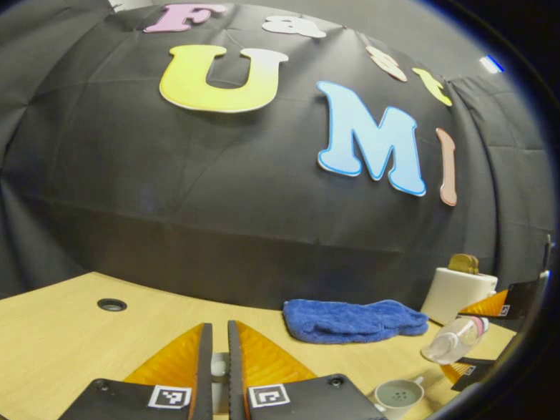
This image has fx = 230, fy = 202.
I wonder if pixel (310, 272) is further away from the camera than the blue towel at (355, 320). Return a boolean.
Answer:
True
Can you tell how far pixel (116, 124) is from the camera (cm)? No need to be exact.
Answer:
Approximately 42 cm
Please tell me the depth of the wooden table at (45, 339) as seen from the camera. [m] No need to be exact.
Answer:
Approximately 0.11 m
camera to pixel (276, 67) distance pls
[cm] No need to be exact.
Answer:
Approximately 55 cm
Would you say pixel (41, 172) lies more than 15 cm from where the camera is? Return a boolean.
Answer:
True
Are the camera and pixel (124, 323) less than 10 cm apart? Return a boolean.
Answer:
False
